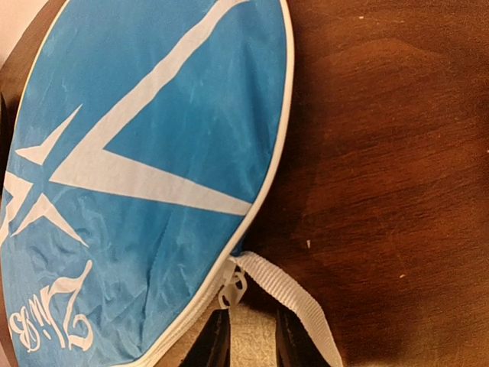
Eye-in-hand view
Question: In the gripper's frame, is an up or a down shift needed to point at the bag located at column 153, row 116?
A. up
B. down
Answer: A

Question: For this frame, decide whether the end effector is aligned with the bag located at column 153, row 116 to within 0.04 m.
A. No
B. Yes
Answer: A

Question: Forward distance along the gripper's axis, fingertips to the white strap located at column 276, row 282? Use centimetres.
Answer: 0.5 cm.

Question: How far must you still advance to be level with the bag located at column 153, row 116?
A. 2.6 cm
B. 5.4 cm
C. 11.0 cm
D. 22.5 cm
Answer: B

